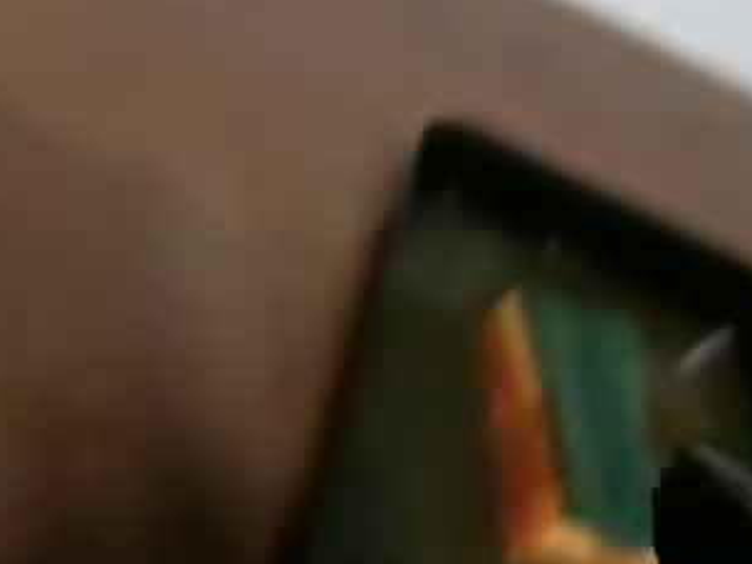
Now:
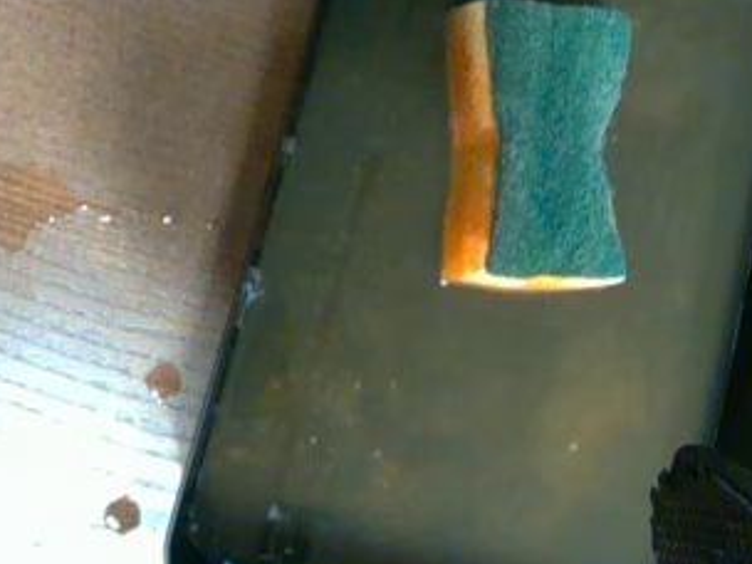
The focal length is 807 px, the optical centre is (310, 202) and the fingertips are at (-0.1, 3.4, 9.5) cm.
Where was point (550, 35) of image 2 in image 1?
[576, 325]
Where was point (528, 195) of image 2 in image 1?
[589, 449]
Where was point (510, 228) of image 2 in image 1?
[580, 477]
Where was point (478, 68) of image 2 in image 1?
[516, 349]
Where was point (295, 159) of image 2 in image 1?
[349, 458]
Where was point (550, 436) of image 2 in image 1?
out of view
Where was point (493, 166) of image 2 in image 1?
[548, 428]
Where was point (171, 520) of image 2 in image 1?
out of view
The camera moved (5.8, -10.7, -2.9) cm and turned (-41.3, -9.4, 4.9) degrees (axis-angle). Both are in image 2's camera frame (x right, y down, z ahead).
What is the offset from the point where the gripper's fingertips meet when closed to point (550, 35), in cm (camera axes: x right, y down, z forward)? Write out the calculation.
Match in image 1: (576, 325)
Lens distortion: small
Corrected for the turn = (576, 325) rotated by (41.3, 9.4, -4.9) degrees = (791, -374)
Shift in y = -374 − 35 = -409 px
Pixels from centre = -374 − 202 = -576 px
Depth = (focal length × move down − pixels from centre × move ahead) ÷ shift = (807 × (-10.7) − (-576) × (-2.9)) ÷ (-409) = (-8634.9 − 1670.4) ÷ (-409) = -10305.3 ÷ (-409) = 25.2 cm
Right of the camera = (x − centre x) × depth ÷ focal length = (550 − 310) × 25.2 ÷ 807 = 7.5 cm
Down from the camera = (y − centre y) × depth ÷ focal length = (35 − 202) × 25.2 ÷ 807 = -5.2 cm
From the fingertips = (right, down, depth) − fingertips = (7.5, -5.2, 25.2) − (-0.1, 3.4, 9.5) = (7.6, -8.6, 15.7) cm
Is that point where the fingertips would close? no
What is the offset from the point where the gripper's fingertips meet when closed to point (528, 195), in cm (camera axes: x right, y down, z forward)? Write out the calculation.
Match in image 1: (589, 449)
Lens distortion: small
Corrected for the turn = (589, 449) rotated by (41.3, 9.4, -4.9) degrees = (772, -204)
Shift in y = -204 − 195 = -399 px
Pixels from centre = -204 − 202 = -406 px
Depth = (focal length × move down − pixels from centre × move ahead) ÷ shift = (807 × (-10.7) − (-406) × (-2.9)) ÷ (-399) = (-8634.9 − 1177.4) ÷ (-399) = -9812.3 ÷ (-399) = 24.6 cm
Right of the camera = (x − centre x) × depth ÷ focal length = (528 − 310) × 24.6 ÷ 807 = 6.6 cm
Down from the camera = (y − centre y) × depth ÷ focal length = (195 − 202) × 24.6 ÷ 807 = -0.2 cm
From the fingertips = (right, down, depth) − fingertips = (6.6, -0.2, 24.6) − (-0.1, 3.4, 9.5) = (6.7, -3.6, 15.1) cm
Is that point where the fingertips would close? no
